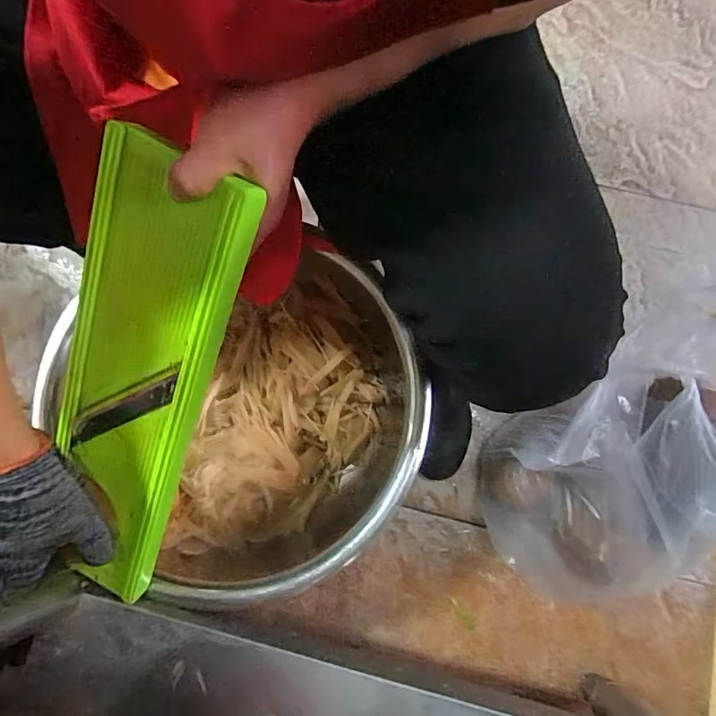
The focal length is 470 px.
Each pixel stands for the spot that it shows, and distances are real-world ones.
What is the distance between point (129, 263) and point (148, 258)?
1.8 cm

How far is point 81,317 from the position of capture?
38.3 centimetres

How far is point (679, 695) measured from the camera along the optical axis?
604 millimetres

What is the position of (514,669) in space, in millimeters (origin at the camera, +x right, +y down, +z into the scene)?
(211, 418, 635)

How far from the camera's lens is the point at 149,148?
1.052 ft

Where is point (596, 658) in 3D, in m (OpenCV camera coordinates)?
(0.317, 0.399, 0.628)

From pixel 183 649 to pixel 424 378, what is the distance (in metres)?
0.38

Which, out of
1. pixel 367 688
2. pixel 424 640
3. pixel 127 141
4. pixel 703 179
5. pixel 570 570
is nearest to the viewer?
pixel 127 141

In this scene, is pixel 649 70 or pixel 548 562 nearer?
pixel 548 562

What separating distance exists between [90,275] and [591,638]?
73.4 cm

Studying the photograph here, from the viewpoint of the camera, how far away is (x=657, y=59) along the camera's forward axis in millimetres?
938

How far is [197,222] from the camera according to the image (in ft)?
1.07

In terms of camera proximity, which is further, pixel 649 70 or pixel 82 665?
pixel 649 70

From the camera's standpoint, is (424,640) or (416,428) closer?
(416,428)

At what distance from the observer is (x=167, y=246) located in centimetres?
34.1

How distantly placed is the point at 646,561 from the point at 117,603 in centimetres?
54.5

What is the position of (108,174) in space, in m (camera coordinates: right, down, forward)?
(-0.176, -0.130, 0.335)

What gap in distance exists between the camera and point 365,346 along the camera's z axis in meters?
0.69

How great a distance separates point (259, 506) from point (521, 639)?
401 millimetres

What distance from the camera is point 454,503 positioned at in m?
0.69

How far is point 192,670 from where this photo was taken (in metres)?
0.48

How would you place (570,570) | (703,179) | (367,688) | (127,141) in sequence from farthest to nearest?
(703,179) > (570,570) > (367,688) > (127,141)

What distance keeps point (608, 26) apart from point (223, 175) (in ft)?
3.32
